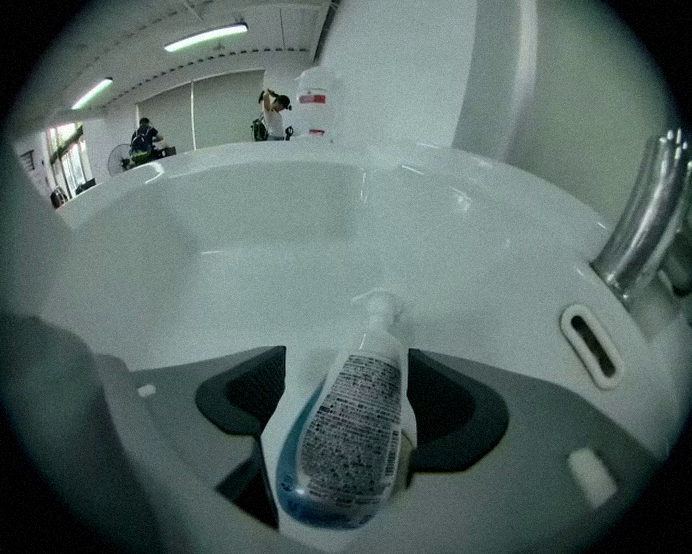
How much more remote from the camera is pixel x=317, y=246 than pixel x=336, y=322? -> 3.1 in
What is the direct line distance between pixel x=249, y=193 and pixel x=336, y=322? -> 7.9 in
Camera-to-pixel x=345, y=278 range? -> 7.8 in
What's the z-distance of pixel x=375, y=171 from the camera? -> 7.8 in
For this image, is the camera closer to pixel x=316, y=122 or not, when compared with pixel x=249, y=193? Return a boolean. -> False
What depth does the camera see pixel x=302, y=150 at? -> 10.3 in
